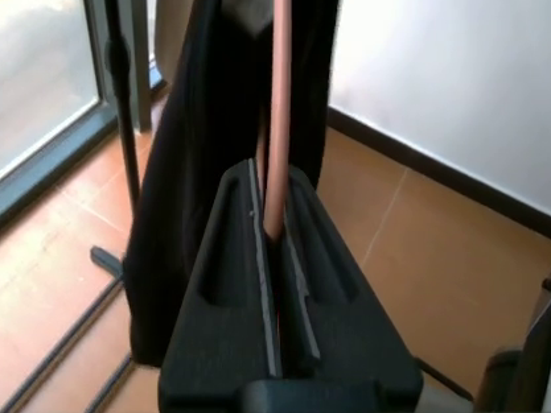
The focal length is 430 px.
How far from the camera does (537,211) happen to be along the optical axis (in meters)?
1.47

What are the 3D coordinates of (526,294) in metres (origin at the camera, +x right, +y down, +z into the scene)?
(0.757, 0.267, 1.385)

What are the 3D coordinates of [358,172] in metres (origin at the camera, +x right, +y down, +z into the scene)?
(0.287, -0.123, 1.542)

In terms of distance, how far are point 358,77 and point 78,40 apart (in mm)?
893

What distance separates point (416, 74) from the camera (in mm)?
1320

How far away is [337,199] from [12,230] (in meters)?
1.01

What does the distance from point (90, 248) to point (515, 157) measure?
4.272 ft

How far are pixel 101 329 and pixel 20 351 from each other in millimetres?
197

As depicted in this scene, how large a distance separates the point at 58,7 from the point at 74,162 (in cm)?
47.9

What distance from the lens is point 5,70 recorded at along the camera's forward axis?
1085 millimetres

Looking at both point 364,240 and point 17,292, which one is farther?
point 364,240

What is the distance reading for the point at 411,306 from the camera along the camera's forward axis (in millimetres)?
1290

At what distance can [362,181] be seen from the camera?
4.996 ft

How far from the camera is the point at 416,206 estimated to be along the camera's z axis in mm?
1504

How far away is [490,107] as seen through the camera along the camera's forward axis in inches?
50.88

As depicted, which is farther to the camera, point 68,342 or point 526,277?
point 526,277

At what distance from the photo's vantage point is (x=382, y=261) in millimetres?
1357

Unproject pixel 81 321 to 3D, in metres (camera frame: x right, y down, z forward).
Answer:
(-0.502, 0.297, 1.070)

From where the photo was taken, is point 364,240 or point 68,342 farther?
point 364,240

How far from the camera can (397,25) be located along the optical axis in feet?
4.06

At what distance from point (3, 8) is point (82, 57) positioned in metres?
0.32
